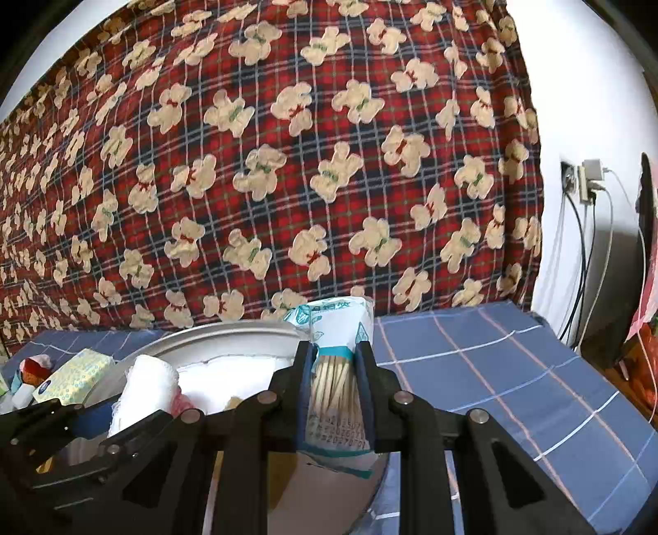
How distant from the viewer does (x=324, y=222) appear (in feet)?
1.144

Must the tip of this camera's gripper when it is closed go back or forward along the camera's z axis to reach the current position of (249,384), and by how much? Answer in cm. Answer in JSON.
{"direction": "forward", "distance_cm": 12.7}

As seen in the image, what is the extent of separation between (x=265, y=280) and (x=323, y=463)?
1.021 feet

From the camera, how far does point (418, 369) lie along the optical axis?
275 mm

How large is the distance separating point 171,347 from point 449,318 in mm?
398

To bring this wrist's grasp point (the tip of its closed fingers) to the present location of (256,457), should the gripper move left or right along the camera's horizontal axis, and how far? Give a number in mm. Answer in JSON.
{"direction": "left", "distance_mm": 20}

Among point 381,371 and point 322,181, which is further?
point 322,181

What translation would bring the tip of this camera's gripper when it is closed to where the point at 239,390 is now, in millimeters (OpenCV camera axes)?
(-103, 81, 118)

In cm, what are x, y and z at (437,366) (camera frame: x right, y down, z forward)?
(12.8, 10.0, 27.8)

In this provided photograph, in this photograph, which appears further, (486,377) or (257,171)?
(257,171)

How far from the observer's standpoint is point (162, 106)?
23.5 cm

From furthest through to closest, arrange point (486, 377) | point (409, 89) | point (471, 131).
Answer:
1. point (471, 131)
2. point (409, 89)
3. point (486, 377)

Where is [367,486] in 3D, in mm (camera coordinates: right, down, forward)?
(26, 148, 139)

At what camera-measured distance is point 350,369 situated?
0.363ft

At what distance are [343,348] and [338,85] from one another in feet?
1.151

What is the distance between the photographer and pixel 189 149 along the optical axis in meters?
0.276

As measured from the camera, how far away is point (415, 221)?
13.65 inches

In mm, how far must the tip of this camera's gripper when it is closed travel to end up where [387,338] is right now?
234

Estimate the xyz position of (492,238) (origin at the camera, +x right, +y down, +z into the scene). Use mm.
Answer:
(279, -78, 371)

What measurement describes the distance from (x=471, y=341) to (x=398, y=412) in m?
0.298

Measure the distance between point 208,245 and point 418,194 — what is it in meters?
0.311

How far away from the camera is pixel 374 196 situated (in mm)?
338

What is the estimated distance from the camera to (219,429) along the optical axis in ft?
0.218

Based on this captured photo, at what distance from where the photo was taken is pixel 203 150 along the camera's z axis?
11.10 inches

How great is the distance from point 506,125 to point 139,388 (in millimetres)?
564

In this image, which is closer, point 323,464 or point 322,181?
point 323,464

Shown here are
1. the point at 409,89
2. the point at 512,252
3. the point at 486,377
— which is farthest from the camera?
the point at 512,252
